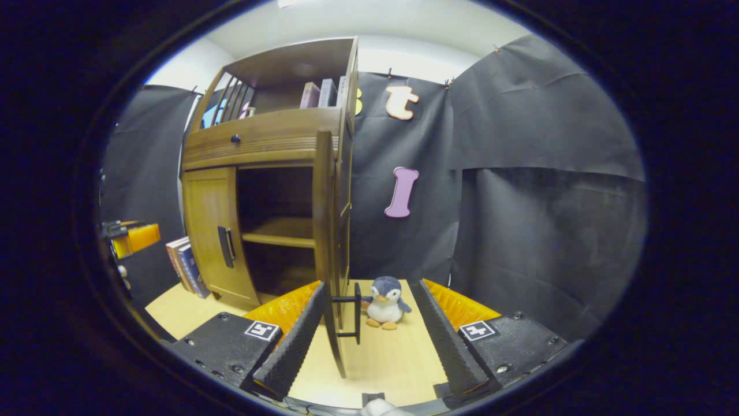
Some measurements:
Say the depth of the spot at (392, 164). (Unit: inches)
It's about 36.9 inches away.
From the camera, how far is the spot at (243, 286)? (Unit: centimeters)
Somewhere near 46.4 centimeters.
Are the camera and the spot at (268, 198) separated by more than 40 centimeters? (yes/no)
yes
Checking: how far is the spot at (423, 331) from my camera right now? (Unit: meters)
Around 0.496 meters.
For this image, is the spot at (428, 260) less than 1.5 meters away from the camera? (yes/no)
yes
